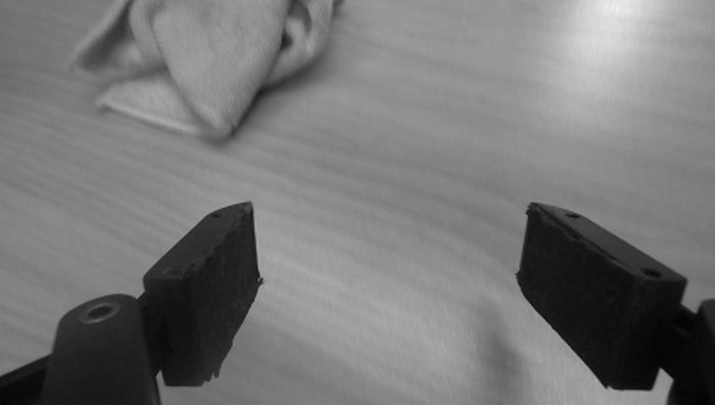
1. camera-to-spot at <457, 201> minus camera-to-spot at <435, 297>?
0.022 meters.
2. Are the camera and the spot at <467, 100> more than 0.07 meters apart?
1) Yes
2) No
1) Yes
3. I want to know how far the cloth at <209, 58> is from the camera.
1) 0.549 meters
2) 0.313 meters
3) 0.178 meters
3) 0.178 meters
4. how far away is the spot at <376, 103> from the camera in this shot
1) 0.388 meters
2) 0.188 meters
2) 0.188 meters
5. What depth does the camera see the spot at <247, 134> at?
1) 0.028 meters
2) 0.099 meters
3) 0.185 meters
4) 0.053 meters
3) 0.185 meters
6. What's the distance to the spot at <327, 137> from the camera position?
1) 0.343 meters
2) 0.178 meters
2) 0.178 meters
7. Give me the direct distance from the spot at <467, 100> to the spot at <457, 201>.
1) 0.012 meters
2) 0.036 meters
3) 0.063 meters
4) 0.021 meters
3) 0.063 meters
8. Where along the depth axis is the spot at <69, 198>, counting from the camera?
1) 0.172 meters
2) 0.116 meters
1) 0.172 meters
